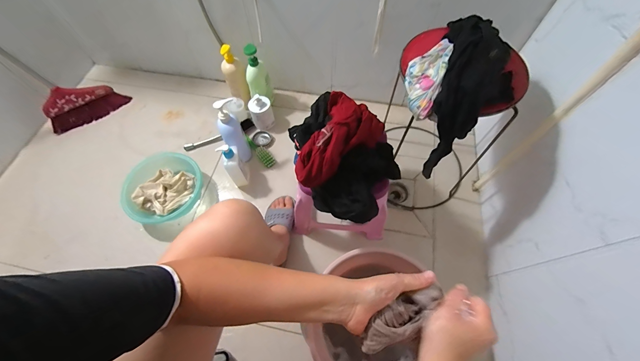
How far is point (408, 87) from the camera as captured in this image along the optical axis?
0.60 m

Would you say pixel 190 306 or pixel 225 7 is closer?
pixel 190 306

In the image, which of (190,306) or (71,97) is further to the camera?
(71,97)

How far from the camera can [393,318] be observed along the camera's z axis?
35.2 cm

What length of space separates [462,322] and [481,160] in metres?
0.81

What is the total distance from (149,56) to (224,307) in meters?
1.50

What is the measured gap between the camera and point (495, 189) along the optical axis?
86.8 centimetres

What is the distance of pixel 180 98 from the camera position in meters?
1.25

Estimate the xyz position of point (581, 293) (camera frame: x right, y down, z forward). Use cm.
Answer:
(49.8, 21.6, 51.6)

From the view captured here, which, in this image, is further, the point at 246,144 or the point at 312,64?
the point at 312,64

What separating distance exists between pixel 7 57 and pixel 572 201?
1.89 metres

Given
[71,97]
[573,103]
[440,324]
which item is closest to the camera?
[440,324]

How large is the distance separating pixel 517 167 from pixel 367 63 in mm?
648

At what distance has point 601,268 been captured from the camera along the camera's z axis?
480mm

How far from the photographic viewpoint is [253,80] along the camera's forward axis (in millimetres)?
1050

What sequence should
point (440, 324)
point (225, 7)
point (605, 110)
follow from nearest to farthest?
point (440, 324) → point (605, 110) → point (225, 7)

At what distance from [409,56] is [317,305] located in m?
0.59

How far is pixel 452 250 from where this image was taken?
882mm

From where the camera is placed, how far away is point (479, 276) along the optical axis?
822 millimetres

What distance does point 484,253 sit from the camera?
851 millimetres

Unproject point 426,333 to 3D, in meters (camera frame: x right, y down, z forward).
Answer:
(0.138, 0.197, 0.350)

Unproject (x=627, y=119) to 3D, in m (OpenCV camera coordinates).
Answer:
(0.541, -0.108, 0.477)

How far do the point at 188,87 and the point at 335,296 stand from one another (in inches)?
50.64
